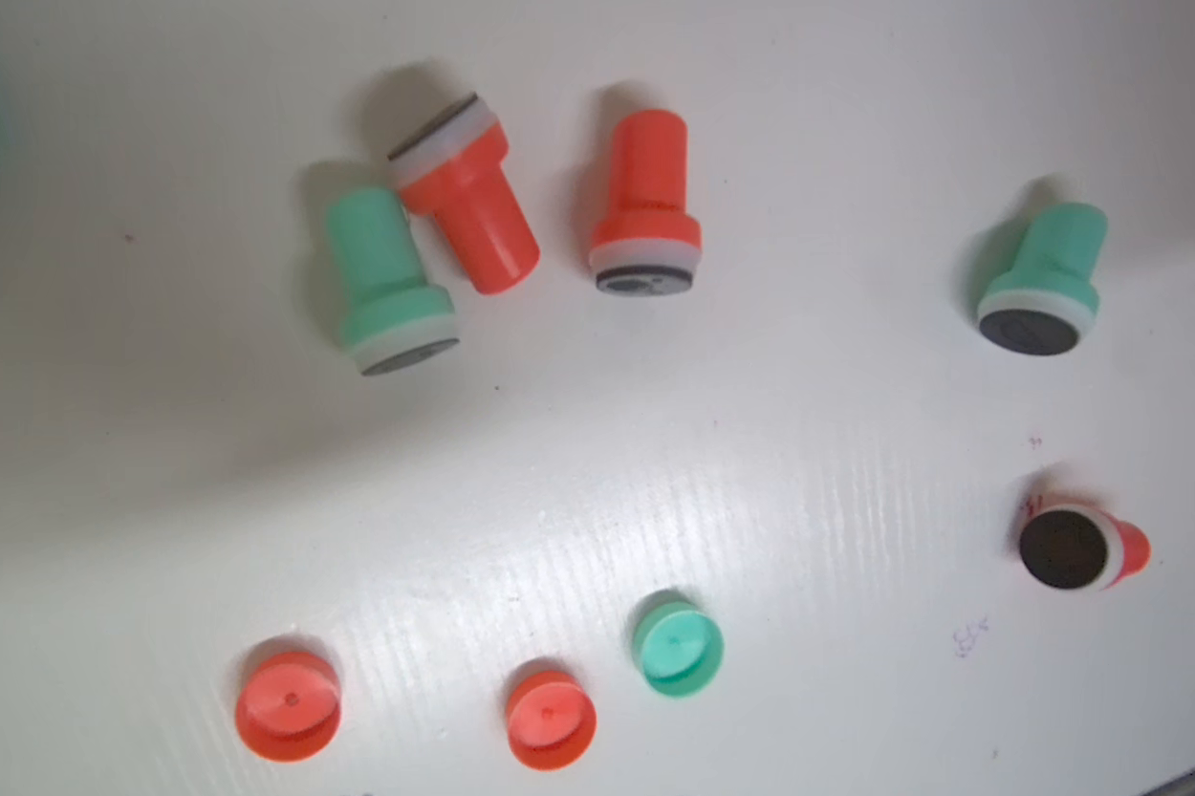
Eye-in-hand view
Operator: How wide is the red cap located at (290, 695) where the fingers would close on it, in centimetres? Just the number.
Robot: 2.7
